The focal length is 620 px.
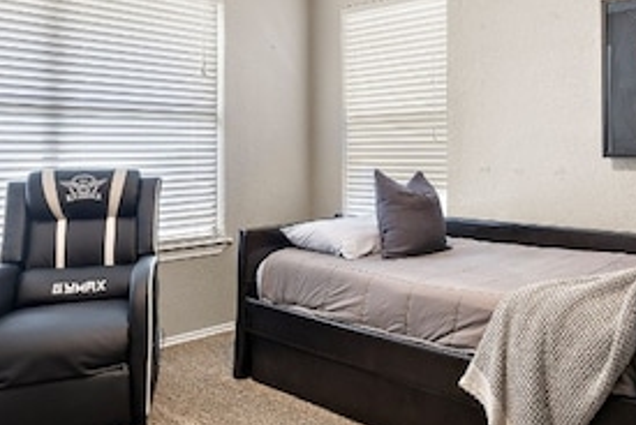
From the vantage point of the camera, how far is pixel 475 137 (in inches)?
148

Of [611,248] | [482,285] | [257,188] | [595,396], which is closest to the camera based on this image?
[595,396]

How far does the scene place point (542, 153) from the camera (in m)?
3.39

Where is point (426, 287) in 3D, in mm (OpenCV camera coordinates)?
(469, 309, 2599)

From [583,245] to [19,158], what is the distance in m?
3.09

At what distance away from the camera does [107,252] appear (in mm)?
3529

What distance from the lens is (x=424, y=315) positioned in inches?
101

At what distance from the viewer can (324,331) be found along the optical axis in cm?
306

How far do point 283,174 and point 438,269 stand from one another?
7.10ft

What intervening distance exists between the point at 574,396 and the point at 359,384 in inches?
46.3

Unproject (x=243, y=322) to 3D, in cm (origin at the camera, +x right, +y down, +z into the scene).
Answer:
(-35, 58, 363)

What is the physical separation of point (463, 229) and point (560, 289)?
1.65 metres

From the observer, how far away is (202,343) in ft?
14.3

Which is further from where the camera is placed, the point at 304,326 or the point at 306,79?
the point at 306,79

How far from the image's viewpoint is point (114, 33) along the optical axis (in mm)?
4067

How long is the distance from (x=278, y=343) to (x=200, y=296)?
1.20m

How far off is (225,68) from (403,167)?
1.40 meters

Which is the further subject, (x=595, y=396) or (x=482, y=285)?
(x=482, y=285)

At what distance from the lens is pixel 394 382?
271 centimetres

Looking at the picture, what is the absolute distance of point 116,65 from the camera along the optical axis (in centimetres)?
410

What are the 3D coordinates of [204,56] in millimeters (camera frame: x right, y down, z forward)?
(-715, -1072, 4427)

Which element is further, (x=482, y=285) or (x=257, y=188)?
(x=257, y=188)

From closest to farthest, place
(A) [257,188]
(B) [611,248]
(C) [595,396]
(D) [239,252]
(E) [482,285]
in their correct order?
(C) [595,396] < (E) [482,285] < (B) [611,248] < (D) [239,252] < (A) [257,188]
